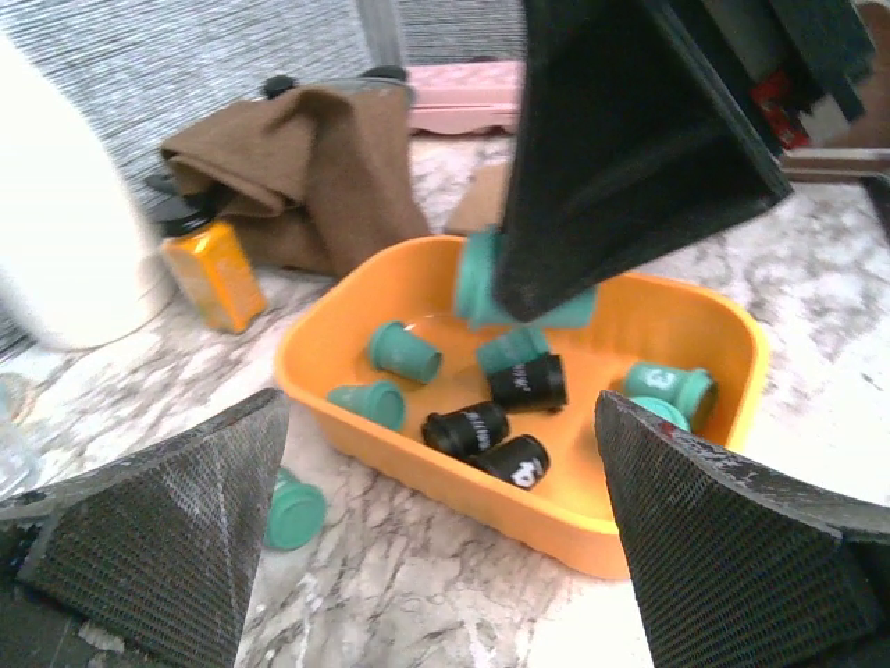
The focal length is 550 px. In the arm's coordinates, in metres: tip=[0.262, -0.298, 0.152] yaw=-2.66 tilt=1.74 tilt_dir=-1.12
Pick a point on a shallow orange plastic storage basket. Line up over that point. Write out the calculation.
Shallow orange plastic storage basket: at (650, 319)
Going straight down, the gripper lands at: (484, 626)
Error right in the image ≈ 0.111 m
Error up in the image ≈ 0.148 m
Image right, in the arm's axes = (cos(yaw), sin(yaw)) = (cos(-2.66), sin(-2.66)) = (-0.886, -0.463)
Image up, in the arm's axes = (-sin(yaw), cos(yaw)) = (0.463, -0.886)
Move = error right × image right + error up × image up = 0.111 × (-0.886, -0.463) + 0.148 × (0.463, -0.886) = (-0.030, -0.183) m
New position = tip + move = (0.262, -0.298) + (-0.030, -0.183) = (0.232, -0.481) m
Length of the move = √((-0.030)² + (-0.183)²) = 0.185 m
Already lined up (within 0.02 m)? 0.185 ≥ 0.02, so no
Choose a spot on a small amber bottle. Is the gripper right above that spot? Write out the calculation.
Small amber bottle: at (202, 251)
Going straight down, the gripper lands at: (484, 626)
Error right in the image ≈ -0.183 m
Error up in the image ≈ 0.238 m
Image right, in the arm's axes = (cos(yaw), sin(yaw)) = (cos(-2.66), sin(-2.66)) = (-0.886, -0.463)
Image up, in the arm's axes = (-sin(yaw), cos(yaw)) = (0.463, -0.886)
Move = error right × image right + error up × image up = -0.183 × (-0.886, -0.463) + 0.238 × (0.463, -0.886) = (0.272, -0.126) m
New position = tip + move = (0.262, -0.298) + (0.272, -0.126) = (0.534, -0.424) m
Length of the move = √(0.272² + (-0.126)²) = 0.300 m
Lined up (within 0.02 m)? 0.300 ≥ 0.02, so no
